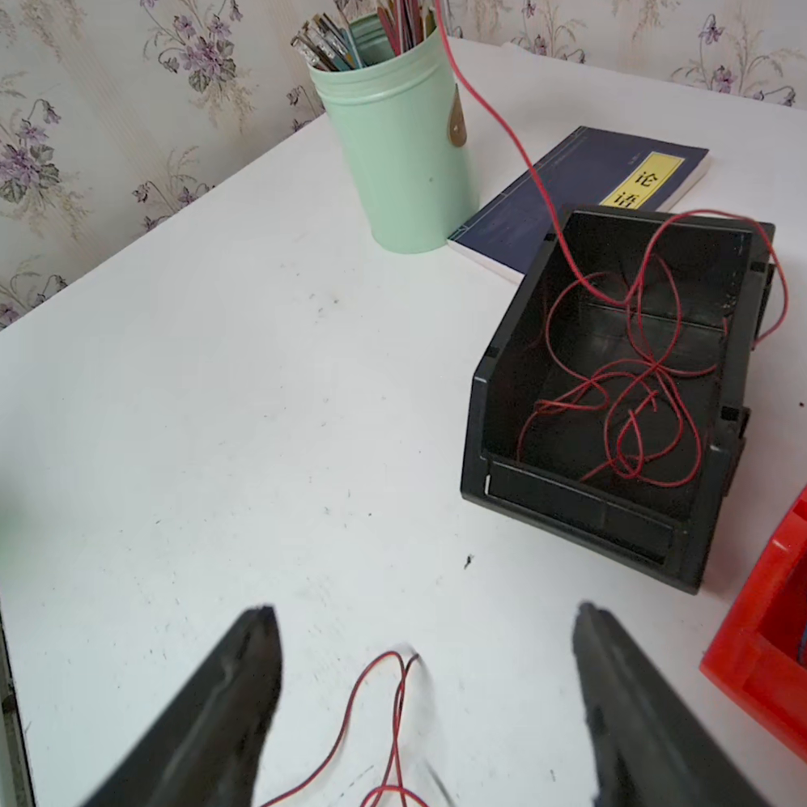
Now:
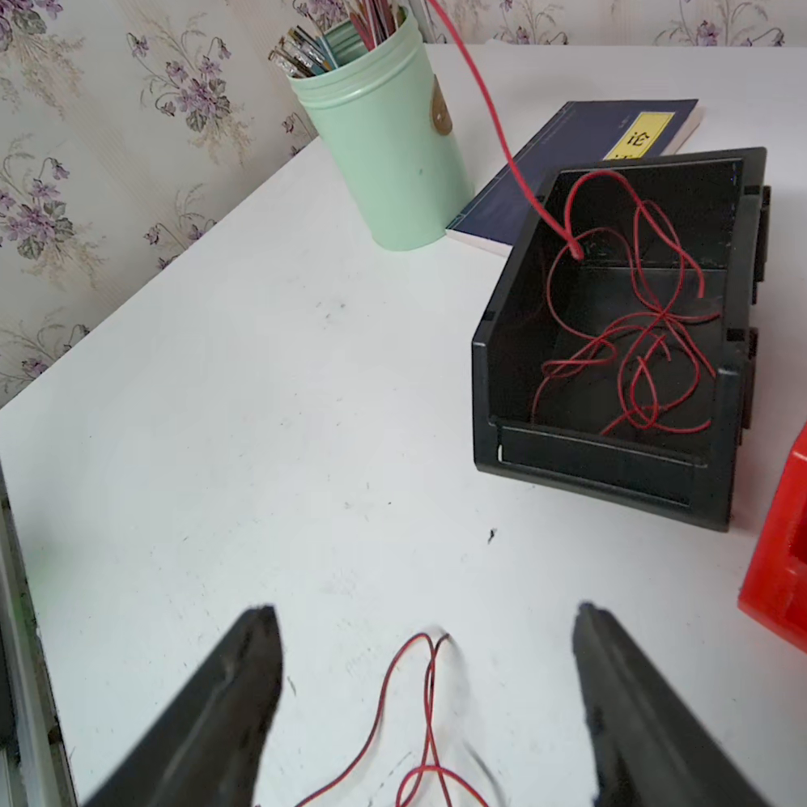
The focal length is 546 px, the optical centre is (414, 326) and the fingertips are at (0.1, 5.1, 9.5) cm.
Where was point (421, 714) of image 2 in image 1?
[387, 729]
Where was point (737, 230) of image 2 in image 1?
[740, 304]
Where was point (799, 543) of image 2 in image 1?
[765, 622]
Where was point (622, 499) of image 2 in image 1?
[599, 548]
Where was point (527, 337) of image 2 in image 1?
[522, 371]
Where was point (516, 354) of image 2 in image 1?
[512, 389]
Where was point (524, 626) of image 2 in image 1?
[493, 654]
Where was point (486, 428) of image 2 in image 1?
[477, 461]
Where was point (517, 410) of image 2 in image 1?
[506, 442]
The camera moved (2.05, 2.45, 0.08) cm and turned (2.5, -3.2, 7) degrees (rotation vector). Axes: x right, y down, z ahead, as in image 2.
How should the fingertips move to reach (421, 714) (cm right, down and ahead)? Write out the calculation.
Match in image 1: (387, 729)
Lens distortion: small
With the camera's turn undone = (387, 729) rotated by (-2.5, 3.2, -7) degrees = (470, 766)
Parallax in y = 766 − 714 = 52 px
Pixels from centre = 766 − 326 = 440 px
Depth = (focal length × move down − pixels from centre × move ahead) ÷ parallax = (546 × 2.45 − 440 × 0.08) ÷ 52 = (1337.7 − 35.2) ÷ 52 = 1302.5 ÷ 52 = 25.0 cm
Right of the camera ≈ 0.3 cm
Down from the camera ≈ 16.6 cm
Offset = (right, down, depth) − fingertips = (0.3, 16.6, 25.0) − (0.1, 5.1, 9.5) = (0.2, 11.5, 15.5) cm
If I closed now, would that point be between the fingertips? no
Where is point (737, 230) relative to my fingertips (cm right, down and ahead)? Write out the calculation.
Match in image 1: (740, 304)
Lens distortion: small, but non-square pixels can throw off triangulation
Depth ≈ 26.0 cm
Right of the camera ≈ 15.4 cm
Down from the camera ≈ -4.3 cm
Offset = (right, down, depth) − fingertips = (15.4, -4.3, 26.0) − (0.1, 5.1, 9.5) = (15.3, -9.4, 16.5) cm
If I closed now, would that point be between the fingertips? no
